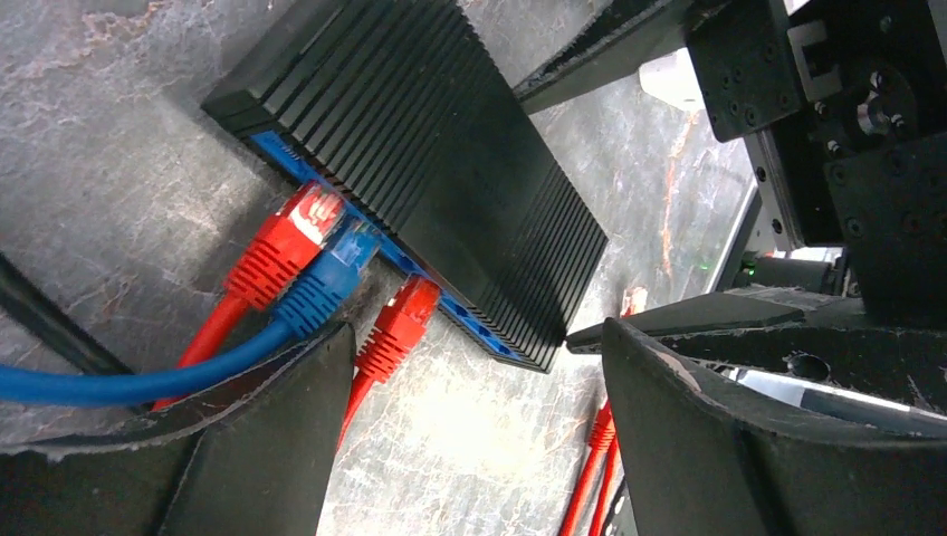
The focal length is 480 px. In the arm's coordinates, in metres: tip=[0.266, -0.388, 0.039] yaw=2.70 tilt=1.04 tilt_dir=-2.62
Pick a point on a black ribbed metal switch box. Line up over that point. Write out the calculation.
Black ribbed metal switch box: at (366, 99)
Where the gripper would land: (414, 316)
Error right in the picture: about -0.034 m
Error up in the picture: about 0.063 m
Picture right, in the arm's axes = (cos(yaw), sin(yaw)) = (cos(2.70), sin(2.70)) = (-0.904, 0.427)
Picture up, in the arm's axes = (-sin(yaw), cos(yaw)) = (-0.427, -0.904)
Move = error right * picture right + error up * picture up = -0.034 * (-0.904, 0.427) + 0.063 * (-0.427, -0.904) = (0.004, -0.071) m
Target = tip + move = (0.266, -0.388) + (0.004, -0.071) = (0.270, -0.459) m
Distance to move = sqrt(0.004^2 + (-0.071)^2) = 0.071 m
Lined up to begin with (within 0.02 m)? 0.071 >= 0.02, so no
